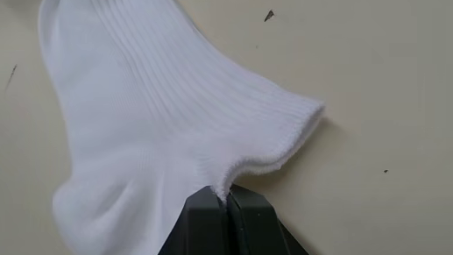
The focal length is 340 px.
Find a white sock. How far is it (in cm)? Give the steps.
Location: (168, 120)
Edge pixels: (55, 214), (201, 35)
Span in the image = √((201 − 55)² + (214 − 35)²) = 231 px
Physical span ≈ 9.9 cm
Depth = focal length × physical span / span in the image = 340 × 9.9 / 231 = 14.6 cm
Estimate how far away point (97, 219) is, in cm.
11.9
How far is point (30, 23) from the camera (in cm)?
23.1
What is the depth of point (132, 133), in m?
0.139
